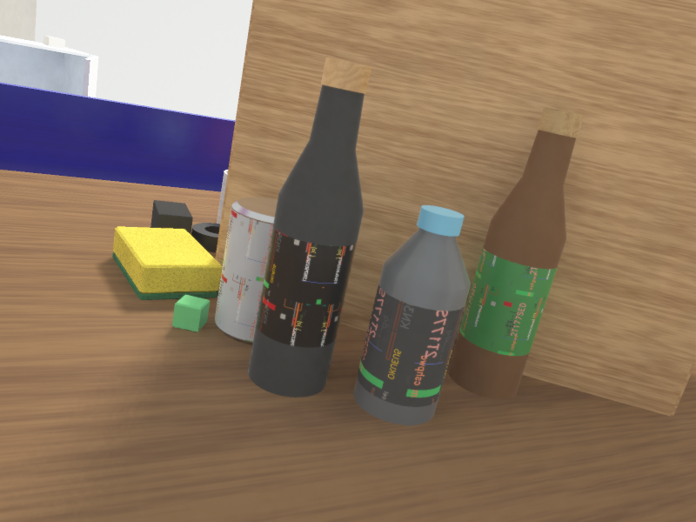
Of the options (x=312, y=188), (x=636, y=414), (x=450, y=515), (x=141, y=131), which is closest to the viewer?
(x=450, y=515)

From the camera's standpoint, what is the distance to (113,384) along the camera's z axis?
388 millimetres

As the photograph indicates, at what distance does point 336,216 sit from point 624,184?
0.255m

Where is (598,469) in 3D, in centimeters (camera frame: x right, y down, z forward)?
(17.5, 14.6, 41.0)

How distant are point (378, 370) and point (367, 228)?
0.536ft

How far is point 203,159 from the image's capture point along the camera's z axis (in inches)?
41.48

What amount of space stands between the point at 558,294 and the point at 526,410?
0.350ft

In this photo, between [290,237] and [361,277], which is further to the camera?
[361,277]

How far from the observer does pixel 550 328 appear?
0.520 meters

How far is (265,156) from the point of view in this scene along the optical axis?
0.538 meters

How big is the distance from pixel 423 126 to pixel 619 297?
0.222 meters

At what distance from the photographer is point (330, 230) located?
1.258 feet

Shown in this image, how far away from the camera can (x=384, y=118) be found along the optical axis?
1.663 ft

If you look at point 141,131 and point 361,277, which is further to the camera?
point 141,131

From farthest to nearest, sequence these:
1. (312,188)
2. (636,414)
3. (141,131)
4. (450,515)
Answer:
(141,131) → (636,414) → (312,188) → (450,515)

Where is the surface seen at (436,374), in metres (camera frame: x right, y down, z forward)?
(0.062, 0.079, 0.409)

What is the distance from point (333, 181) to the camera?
0.380 meters

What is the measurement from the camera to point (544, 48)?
0.467 metres

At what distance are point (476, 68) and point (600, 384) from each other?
29.7 centimetres

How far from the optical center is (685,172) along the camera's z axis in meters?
0.467

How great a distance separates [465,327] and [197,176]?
2.344ft

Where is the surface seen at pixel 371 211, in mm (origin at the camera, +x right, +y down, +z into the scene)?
(21, -44, 529)

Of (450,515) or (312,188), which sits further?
(312,188)
